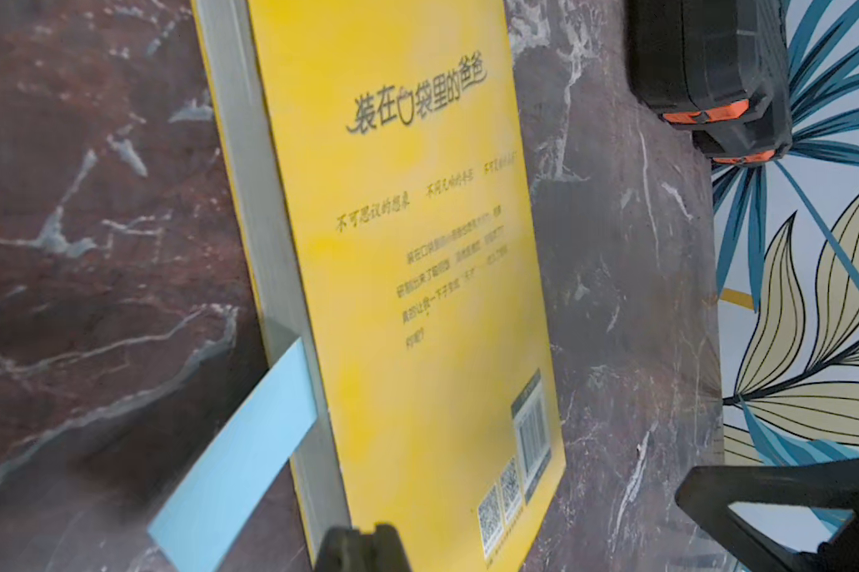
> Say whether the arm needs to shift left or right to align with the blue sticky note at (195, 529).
left
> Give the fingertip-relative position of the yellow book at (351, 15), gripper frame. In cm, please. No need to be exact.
0 centimetres to the left, 7 centimetres up, 9 centimetres forward
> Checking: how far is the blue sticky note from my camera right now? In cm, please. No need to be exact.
around 11 centimetres
